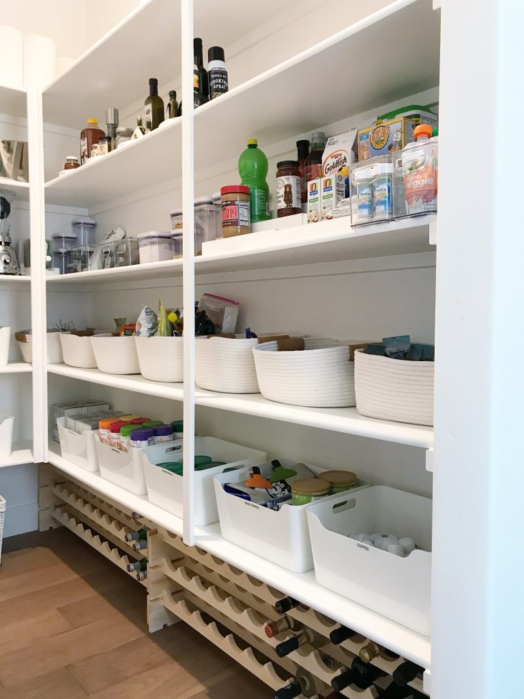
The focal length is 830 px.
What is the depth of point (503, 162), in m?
1.56
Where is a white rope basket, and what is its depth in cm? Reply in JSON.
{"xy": [308, 373], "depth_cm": 203.0}
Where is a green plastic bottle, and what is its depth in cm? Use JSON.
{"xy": [255, 179], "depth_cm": 234.3}
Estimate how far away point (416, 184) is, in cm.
168.2
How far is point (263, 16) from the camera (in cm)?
244.7
